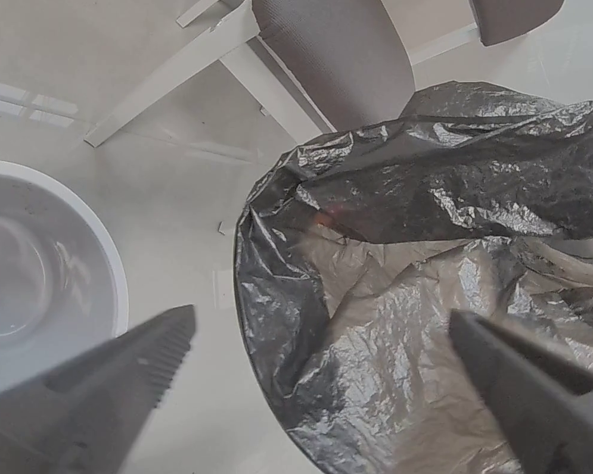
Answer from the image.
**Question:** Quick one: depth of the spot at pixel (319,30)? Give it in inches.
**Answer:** About 8.6 inches

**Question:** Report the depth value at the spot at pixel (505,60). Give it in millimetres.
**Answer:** About 761 millimetres

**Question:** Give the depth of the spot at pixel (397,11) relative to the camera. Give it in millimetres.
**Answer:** About 676 millimetres

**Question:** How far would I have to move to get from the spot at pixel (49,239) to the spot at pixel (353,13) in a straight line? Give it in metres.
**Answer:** About 0.479 metres

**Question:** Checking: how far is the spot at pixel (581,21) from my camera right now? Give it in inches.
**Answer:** About 22.7 inches

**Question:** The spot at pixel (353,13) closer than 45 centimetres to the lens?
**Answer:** Yes

